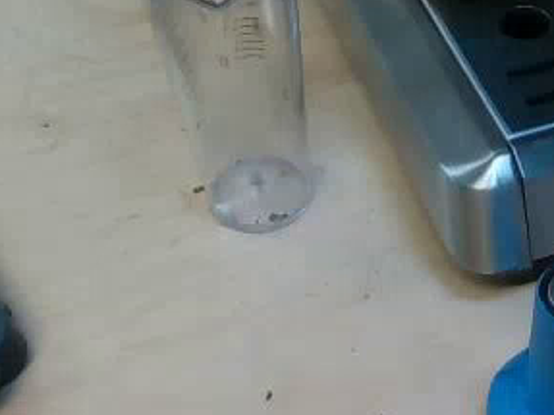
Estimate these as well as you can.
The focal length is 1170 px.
Measured in 3D, the distance from point (x=130, y=139) to point (x=520, y=180) is 180 mm.
The distance between the lens and point (x=244, y=35) is 376 mm.
The distance of point (x=290, y=203) from point (x=479, y=273) is about 83 mm.
The camera sees point (x=248, y=276) at a depth of 435 mm.
Of point (x=520, y=180) and point (x=290, y=203), the camera is closer to point (x=520, y=180).
Between point (x=130, y=139) and point (x=473, y=367), the one that lies farther from the camera is point (x=130, y=139).
